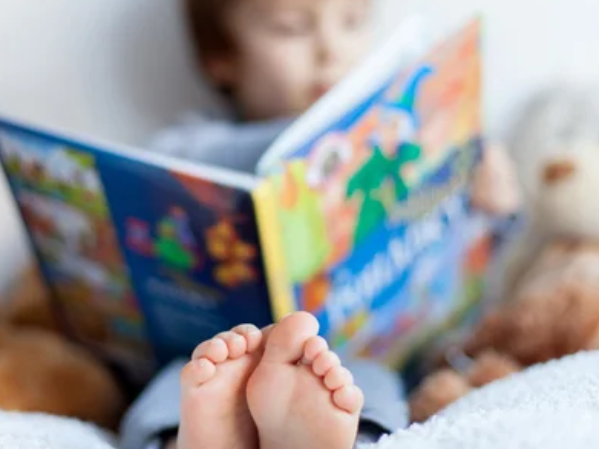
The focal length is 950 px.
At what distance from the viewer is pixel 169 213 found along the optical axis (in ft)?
2.44

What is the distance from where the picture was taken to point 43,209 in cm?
84

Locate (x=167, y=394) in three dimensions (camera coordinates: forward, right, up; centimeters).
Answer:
(77, -11, -14)

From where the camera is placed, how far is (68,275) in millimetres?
893

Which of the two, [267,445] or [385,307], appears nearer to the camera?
[267,445]

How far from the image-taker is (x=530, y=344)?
0.84 metres

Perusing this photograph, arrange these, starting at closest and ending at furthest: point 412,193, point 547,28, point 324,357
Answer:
1. point 324,357
2. point 412,193
3. point 547,28

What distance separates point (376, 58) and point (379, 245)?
17 centimetres

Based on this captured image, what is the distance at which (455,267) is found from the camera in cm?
97

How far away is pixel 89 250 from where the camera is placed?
0.84m

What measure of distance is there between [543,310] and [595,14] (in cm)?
40

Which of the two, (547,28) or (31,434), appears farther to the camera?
(547,28)

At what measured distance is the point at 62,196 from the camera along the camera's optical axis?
0.80 m

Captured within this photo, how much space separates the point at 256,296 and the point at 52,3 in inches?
15.5

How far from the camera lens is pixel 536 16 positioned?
1064mm

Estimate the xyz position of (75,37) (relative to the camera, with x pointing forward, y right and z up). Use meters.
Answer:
(0.96, -0.23, 0.19)

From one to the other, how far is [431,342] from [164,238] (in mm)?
323

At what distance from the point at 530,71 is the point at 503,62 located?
4cm

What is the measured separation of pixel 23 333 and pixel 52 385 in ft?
0.27

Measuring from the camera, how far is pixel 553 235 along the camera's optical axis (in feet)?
3.38

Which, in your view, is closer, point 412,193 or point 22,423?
point 22,423

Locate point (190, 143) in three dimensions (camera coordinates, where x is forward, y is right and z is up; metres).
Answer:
(0.95, -0.11, 0.08)

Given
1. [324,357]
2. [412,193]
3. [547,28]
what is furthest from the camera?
[547,28]
